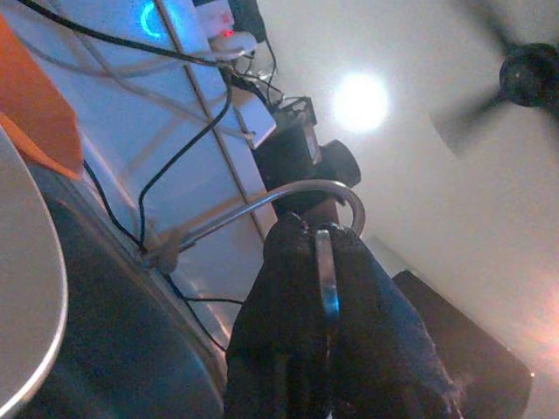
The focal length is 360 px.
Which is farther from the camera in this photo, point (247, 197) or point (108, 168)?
point (247, 197)

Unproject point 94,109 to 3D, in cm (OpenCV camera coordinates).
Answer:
(-23.7, -13.0, 44.2)

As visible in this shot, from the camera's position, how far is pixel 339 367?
61 millimetres

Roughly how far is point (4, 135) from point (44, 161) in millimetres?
64

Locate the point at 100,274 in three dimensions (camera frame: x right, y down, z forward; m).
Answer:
(-0.237, 0.080, 0.459)

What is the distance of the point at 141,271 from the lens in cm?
52.7

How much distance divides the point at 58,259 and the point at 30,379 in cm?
5.0

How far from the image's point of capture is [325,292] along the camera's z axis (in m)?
0.066

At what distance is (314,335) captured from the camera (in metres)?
0.061

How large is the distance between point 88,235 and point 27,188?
311 mm

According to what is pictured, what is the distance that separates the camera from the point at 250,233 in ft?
2.161

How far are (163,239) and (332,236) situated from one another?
53.6cm

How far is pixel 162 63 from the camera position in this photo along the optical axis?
446mm

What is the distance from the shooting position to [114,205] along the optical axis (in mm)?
505

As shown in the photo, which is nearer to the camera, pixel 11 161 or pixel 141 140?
pixel 11 161

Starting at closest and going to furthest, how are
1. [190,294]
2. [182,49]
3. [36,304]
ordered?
[36,304] → [182,49] → [190,294]

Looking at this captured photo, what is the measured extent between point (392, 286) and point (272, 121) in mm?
478

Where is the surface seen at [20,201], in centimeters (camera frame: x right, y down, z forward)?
(-10.8, -0.5, 14.4)

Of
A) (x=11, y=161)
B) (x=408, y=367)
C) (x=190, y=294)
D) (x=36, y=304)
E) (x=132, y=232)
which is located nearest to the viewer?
(x=408, y=367)

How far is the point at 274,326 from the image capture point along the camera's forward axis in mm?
63

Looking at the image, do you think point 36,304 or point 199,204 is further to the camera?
point 199,204

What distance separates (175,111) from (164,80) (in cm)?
4.3

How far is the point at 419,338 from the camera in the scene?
0.207 ft
